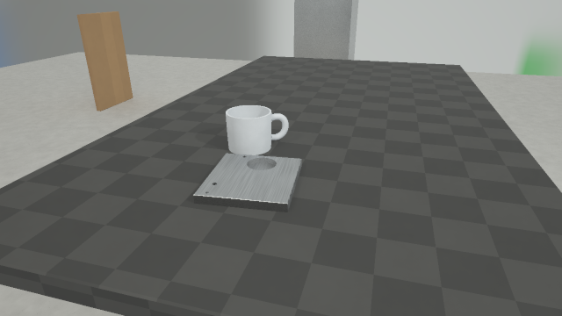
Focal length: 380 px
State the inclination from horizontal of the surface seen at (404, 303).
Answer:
0 degrees.
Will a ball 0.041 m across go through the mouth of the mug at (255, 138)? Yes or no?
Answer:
Yes.
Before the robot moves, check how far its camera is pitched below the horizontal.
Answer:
24 degrees.
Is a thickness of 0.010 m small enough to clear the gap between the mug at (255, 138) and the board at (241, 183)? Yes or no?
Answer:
Yes.
